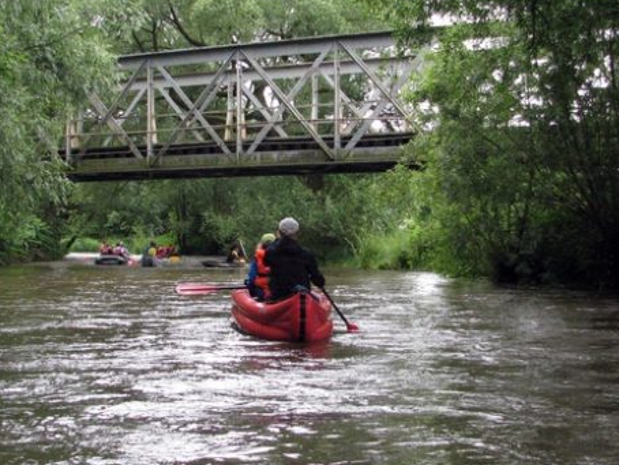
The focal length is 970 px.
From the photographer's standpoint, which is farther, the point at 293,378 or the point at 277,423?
the point at 293,378

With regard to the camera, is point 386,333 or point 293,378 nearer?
point 293,378

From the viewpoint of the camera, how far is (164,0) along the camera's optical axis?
36.7 metres

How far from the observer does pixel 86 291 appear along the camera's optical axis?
19.6 meters

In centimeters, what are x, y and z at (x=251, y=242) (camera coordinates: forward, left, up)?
(3716, 223, -36)

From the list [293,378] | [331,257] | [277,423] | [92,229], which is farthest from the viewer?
[92,229]

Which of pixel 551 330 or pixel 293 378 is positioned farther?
pixel 551 330

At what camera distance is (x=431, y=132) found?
20381mm

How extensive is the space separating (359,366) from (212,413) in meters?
2.56

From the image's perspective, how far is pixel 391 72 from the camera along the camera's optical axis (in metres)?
28.3

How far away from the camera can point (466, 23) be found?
1725 centimetres

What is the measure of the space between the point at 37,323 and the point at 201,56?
20.1 m

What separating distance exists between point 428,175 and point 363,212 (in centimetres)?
1418

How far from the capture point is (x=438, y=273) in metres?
25.7

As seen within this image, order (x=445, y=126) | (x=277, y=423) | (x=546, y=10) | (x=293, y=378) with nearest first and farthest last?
1. (x=277, y=423)
2. (x=293, y=378)
3. (x=546, y=10)
4. (x=445, y=126)

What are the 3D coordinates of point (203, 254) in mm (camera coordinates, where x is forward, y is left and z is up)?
(39794, 4354, -890)

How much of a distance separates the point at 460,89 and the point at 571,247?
12.7 feet

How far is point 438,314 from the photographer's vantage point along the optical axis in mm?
14063

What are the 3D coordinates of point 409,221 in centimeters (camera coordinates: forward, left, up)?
(3065, -316, 35)

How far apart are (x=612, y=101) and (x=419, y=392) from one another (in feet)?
35.9

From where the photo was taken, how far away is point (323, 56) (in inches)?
1172

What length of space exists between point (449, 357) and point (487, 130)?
10.4 m

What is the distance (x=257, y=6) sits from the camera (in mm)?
35358
